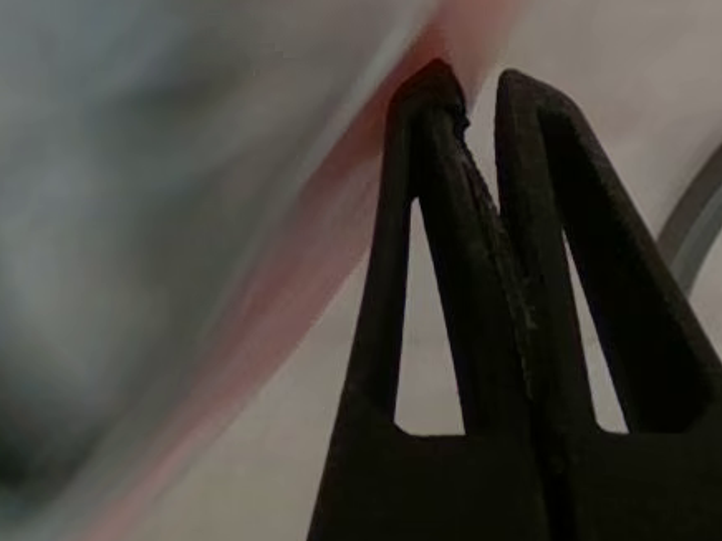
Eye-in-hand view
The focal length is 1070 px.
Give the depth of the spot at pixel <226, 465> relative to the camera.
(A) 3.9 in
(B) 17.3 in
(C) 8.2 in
(B)

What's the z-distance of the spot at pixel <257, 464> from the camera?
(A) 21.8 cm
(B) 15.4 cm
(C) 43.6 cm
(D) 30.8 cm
(C)

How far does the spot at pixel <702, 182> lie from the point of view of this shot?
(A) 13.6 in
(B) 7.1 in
(A)

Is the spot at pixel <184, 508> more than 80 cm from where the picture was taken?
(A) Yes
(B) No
(B)

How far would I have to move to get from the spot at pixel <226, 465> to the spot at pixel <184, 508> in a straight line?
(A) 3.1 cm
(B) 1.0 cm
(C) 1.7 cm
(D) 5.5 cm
(A)

